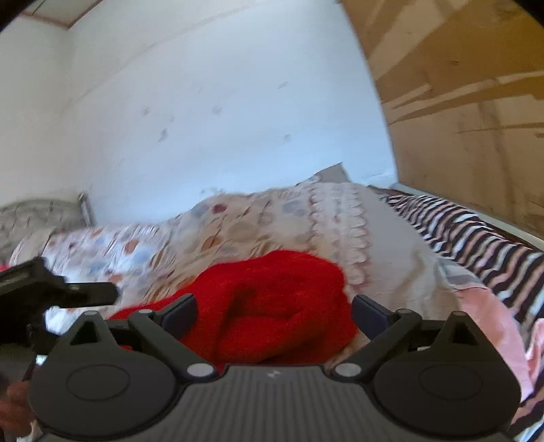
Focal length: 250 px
The spot at (x=476, y=231): less than 0.6 feet from camera? Answer yes or no. no
3 feet: is the brown wooden panel at (x=469, y=102) farther than that from the camera? Answer yes or no. no
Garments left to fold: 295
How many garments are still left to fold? 295 garments
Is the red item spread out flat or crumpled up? Crumpled up
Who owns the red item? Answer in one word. Unknown
Give me the range from the camera to the bedspread at (x=238, y=224). Round it. Answer in a sentence. Its depth is about 2 feet.
Which is nearest the camera out of the white wall at (x=204, y=119) and pixel (x=99, y=336)? Answer in a sentence. I'd say pixel (x=99, y=336).
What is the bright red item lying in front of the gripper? A piece of red cloth
